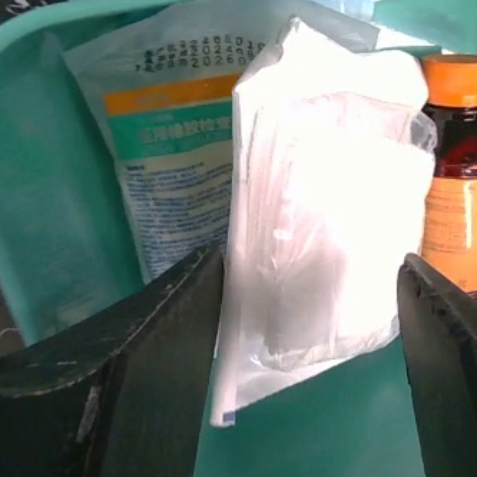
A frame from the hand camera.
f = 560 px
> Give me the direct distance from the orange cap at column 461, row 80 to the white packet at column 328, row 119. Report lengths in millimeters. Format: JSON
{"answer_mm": 79}
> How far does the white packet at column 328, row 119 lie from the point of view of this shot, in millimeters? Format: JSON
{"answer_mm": 143}
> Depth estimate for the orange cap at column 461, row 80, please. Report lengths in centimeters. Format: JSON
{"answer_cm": 20.1}
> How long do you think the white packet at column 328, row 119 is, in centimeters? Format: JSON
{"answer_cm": 9.0}
